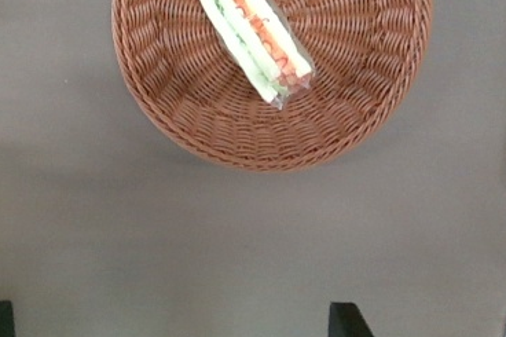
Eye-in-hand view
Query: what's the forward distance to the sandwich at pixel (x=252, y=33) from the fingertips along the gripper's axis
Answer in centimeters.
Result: 31.2 centimeters
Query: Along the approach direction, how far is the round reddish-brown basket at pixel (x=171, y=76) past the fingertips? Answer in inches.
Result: 15.8 inches
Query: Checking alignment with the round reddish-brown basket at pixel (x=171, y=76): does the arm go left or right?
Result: left
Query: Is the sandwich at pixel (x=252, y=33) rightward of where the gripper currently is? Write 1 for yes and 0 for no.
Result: 1
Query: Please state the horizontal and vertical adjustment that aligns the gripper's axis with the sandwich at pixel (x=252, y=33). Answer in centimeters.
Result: right by 4.5 centimeters, then up by 9.2 centimeters
